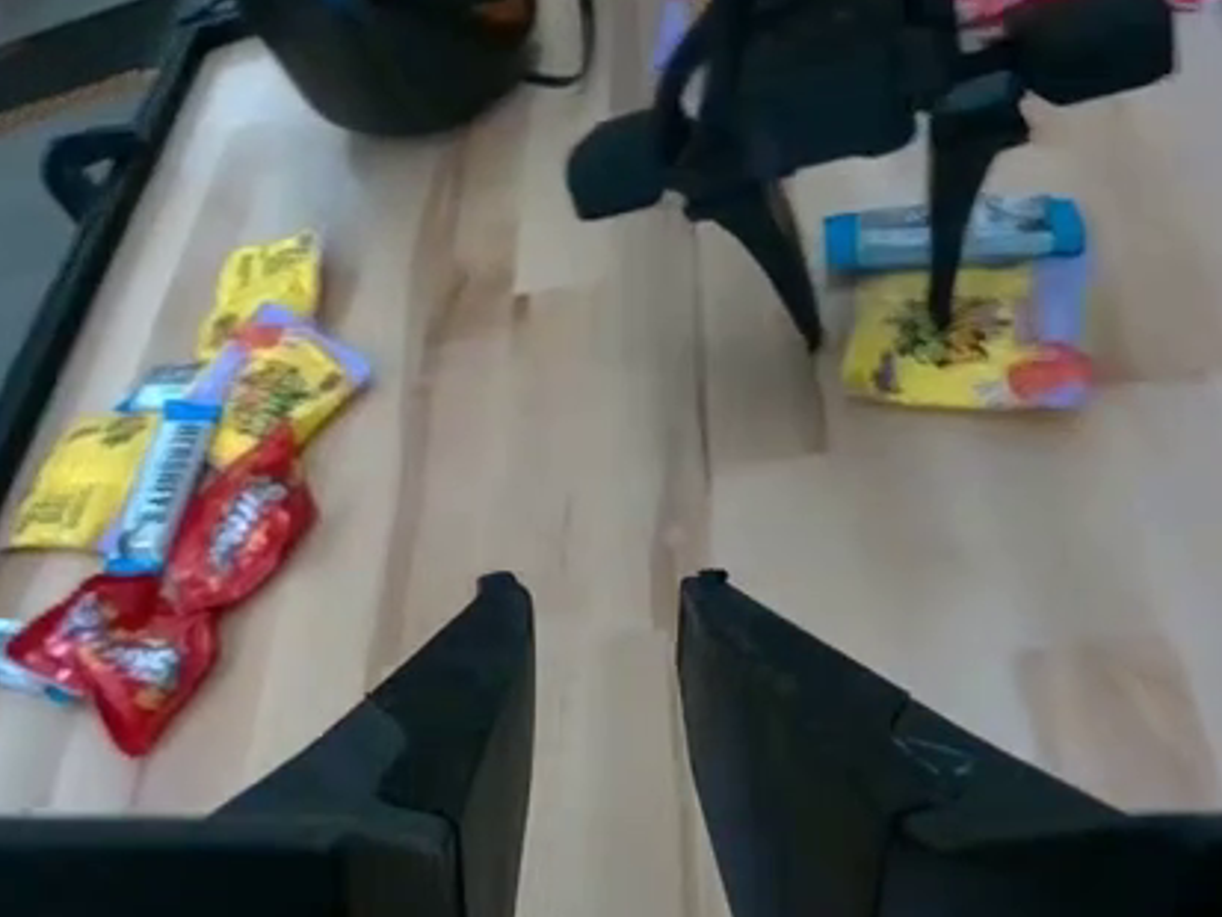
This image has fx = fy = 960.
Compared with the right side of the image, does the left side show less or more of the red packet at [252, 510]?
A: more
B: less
A: more
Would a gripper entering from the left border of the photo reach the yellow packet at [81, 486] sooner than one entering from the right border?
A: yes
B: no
A: yes
